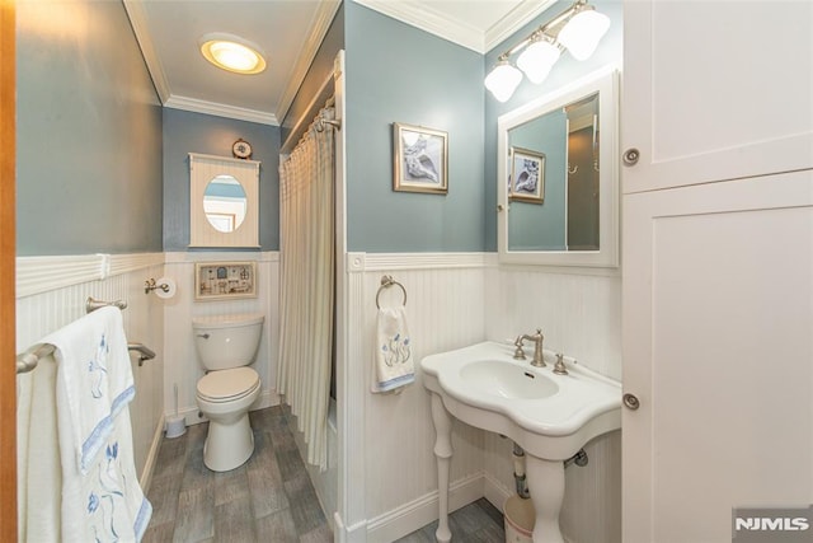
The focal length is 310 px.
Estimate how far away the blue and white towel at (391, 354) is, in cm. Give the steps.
Edge pixels: (397, 306), (393, 390)
Physical size ≈ 37.0 cm
Apparent size = √((397 - 393)² + (390 - 306)²) = 84 px
Distance from the camera = focal length · physical size / apparent size = 310 · 37.0 / 84 = 136.5 cm
